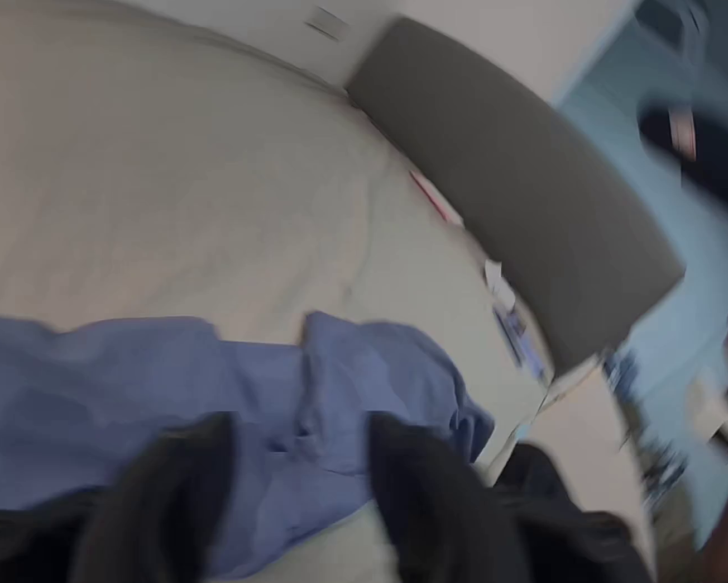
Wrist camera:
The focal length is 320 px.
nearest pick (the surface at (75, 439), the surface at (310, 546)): surface at (75, 439)
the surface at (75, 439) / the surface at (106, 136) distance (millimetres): 319
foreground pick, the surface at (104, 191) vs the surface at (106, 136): surface at (104, 191)
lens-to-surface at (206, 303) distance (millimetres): 230
